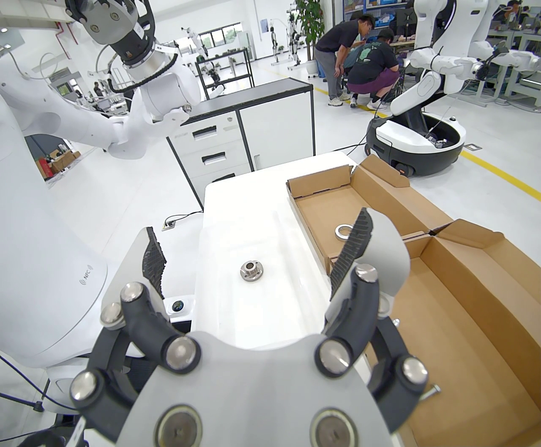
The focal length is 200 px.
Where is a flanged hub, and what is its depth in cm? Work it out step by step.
Position in the image: (252, 271)
Endpoints: (240, 271), (263, 271)
Span in the image = 263 - 240 = 23 px
Real span: about 5.5 cm
Distance = focal length * real span / span in the image = 200 * 5.5 / 23 = 47.8 cm
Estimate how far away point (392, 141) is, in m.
1.568
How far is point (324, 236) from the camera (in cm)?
52.6
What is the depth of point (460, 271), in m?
0.338
